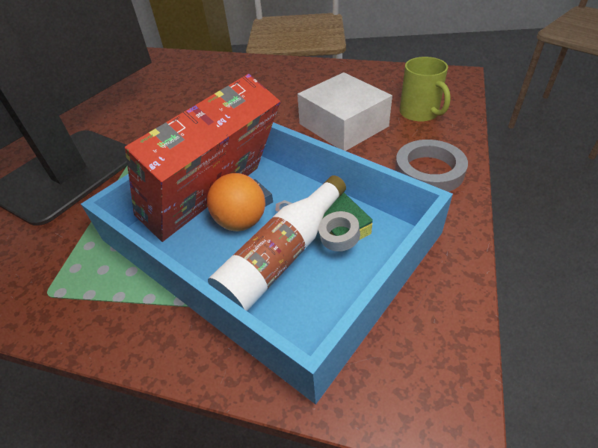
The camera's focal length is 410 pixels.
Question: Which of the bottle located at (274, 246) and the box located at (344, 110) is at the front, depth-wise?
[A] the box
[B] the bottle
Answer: B

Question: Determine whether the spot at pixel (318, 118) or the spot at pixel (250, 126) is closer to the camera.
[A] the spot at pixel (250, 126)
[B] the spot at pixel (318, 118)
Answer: A

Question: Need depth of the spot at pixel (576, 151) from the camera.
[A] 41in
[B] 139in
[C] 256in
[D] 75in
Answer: D

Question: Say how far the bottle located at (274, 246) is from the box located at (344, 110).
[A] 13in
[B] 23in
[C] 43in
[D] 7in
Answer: A

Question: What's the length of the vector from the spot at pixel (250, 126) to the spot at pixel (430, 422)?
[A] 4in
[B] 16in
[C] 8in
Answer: B

